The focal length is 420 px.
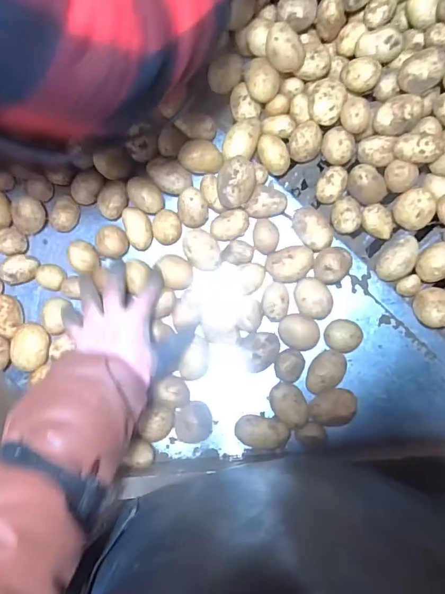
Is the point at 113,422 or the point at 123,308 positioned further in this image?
the point at 123,308

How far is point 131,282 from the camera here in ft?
1.685

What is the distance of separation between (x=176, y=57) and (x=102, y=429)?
30.2 cm

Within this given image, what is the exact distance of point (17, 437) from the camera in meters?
0.352

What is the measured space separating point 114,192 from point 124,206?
23 millimetres

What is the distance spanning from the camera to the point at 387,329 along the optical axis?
0.535 metres

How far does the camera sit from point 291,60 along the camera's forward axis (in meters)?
0.485

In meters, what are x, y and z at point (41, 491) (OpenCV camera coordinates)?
(-0.137, 0.147, 0.314)

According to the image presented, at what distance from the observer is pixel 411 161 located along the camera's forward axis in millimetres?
497

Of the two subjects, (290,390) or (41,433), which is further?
(290,390)

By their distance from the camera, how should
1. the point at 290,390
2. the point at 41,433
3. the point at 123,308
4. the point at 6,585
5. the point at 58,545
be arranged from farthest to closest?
1. the point at 290,390
2. the point at 123,308
3. the point at 41,433
4. the point at 58,545
5. the point at 6,585

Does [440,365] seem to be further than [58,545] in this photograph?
Yes

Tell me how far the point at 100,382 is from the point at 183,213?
9.59 inches

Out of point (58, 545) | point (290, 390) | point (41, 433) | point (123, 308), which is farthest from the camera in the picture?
point (290, 390)

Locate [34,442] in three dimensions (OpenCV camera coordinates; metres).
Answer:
(-0.155, 0.119, 0.344)

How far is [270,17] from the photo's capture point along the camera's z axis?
542 millimetres

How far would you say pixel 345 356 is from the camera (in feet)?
1.736

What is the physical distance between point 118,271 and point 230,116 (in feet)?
0.844

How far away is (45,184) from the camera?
1.790ft

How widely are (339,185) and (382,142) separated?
2.73 inches

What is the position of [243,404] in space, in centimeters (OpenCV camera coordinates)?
(2.7, 13.8, 53.5)

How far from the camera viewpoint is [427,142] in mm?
478

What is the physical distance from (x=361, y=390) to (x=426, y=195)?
9.84 inches
